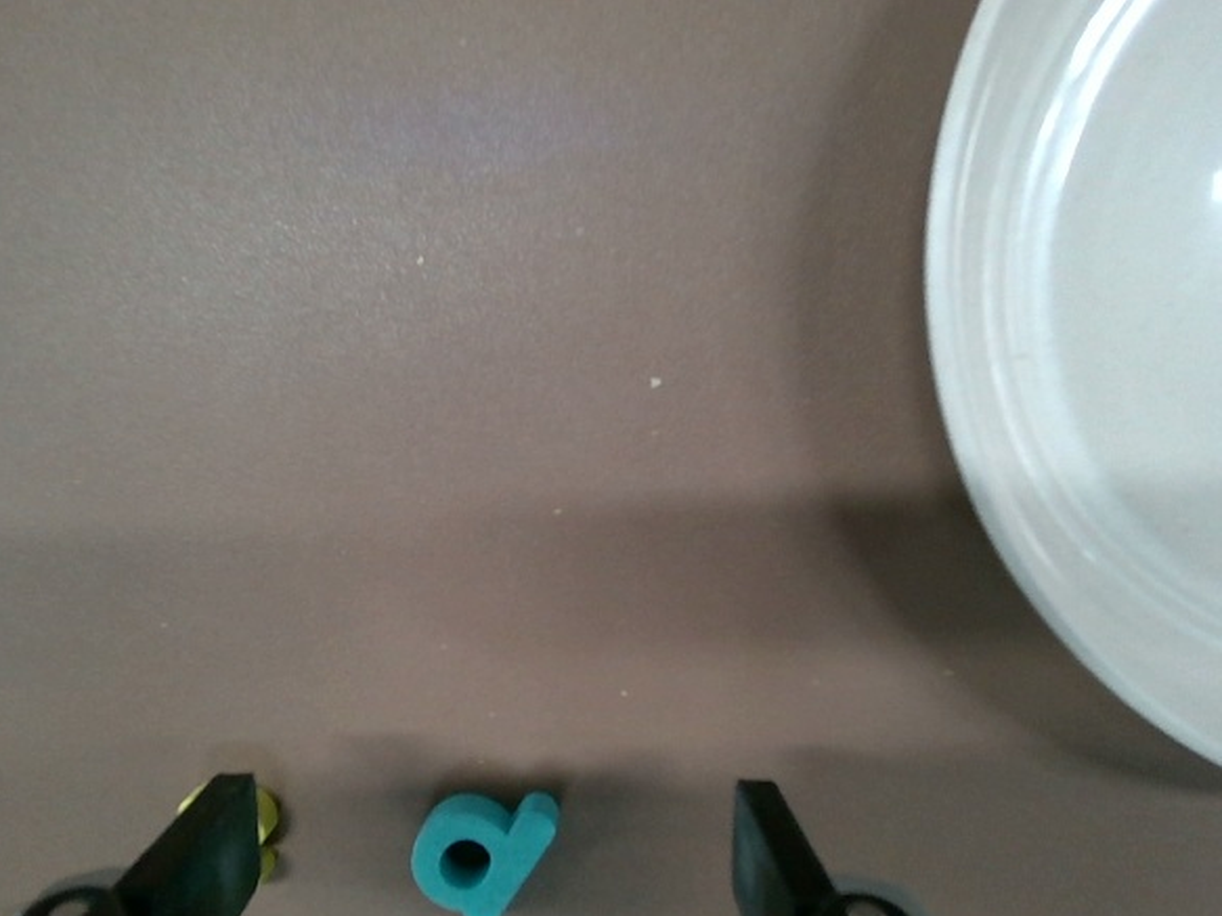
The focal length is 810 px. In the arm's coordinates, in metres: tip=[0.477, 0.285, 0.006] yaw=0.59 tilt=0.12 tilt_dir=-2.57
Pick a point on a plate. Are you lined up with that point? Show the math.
Plate: pixel (1076, 208)
Spot straight below the gripper: (514, 769)
Error right in the image ~ 0.105 m
Error up in the image ~ 0.113 m
Image right, in the arm's axes = (cos(yaw), sin(yaw)) = (cos(0.59), sin(0.59)) = (0.831, 0.556)
Image up, in the arm's axes = (-sin(yaw), cos(yaw)) = (-0.556, 0.831)
Move = error right * image right + error up * image up = 0.105 * (0.831, 0.556) + 0.113 * (-0.556, 0.831) = (0.024, 0.152) m
Goal = tip + move = (0.477, 0.285) + (0.024, 0.152) = (0.501, 0.437) m
Distance to move = sqrt(0.024**2 + 0.152**2) = 0.154 m
Lined up (within 0.02 m)? 0.154 >= 0.02, so no
